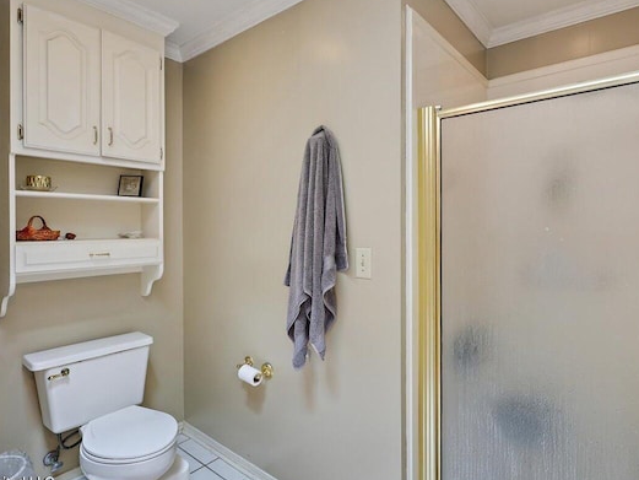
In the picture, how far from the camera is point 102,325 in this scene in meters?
2.19

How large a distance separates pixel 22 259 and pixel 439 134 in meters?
1.83

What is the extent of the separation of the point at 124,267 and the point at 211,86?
1.12m

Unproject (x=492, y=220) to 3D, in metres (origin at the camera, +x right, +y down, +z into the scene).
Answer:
(0.63, -0.07, 1.36)

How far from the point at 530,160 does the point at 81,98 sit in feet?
6.33

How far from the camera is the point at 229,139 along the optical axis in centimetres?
215

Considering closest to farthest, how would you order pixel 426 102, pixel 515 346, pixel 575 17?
pixel 515 346
pixel 426 102
pixel 575 17

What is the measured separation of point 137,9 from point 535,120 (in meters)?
1.93

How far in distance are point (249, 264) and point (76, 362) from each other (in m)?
0.93

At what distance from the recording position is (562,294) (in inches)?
47.7

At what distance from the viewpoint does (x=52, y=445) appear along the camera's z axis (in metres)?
2.02

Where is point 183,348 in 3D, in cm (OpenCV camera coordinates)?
(-87, 70, 253)

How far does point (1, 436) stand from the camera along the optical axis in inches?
74.3

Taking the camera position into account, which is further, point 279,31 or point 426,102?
point 279,31

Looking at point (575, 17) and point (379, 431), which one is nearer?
point (379, 431)

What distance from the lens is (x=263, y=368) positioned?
6.47ft

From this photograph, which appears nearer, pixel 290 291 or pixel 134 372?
pixel 290 291

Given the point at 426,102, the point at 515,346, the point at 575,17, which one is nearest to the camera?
the point at 515,346

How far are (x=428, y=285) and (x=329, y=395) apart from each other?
2.20 ft

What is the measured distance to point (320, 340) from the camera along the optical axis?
159 centimetres

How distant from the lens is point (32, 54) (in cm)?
170

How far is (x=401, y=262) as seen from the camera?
4.83 ft

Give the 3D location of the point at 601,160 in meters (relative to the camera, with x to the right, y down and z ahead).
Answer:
(0.87, -0.24, 1.14)
